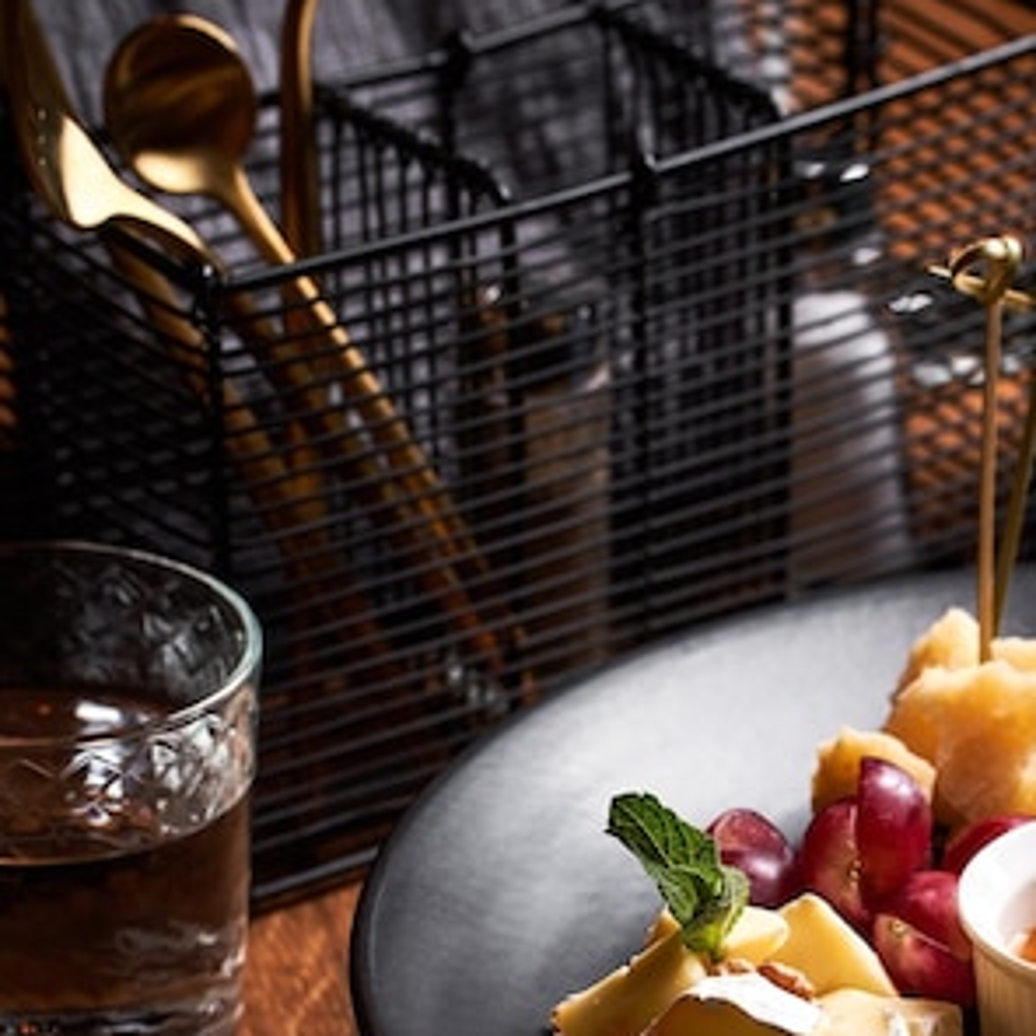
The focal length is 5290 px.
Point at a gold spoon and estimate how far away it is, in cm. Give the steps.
Position in the image: (204, 155)
Edges: (134, 29), (477, 617)
Apparent size = sqrt((477 - 134)**2 + (617 - 29)**2) = 681 px
True size ~ 14.8 cm
Distance = focal length * true size / apparent size = 5290 * 14.8 / 681 = 115.0 cm
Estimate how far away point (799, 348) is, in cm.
122.9
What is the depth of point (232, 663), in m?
1.087
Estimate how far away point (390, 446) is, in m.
1.147
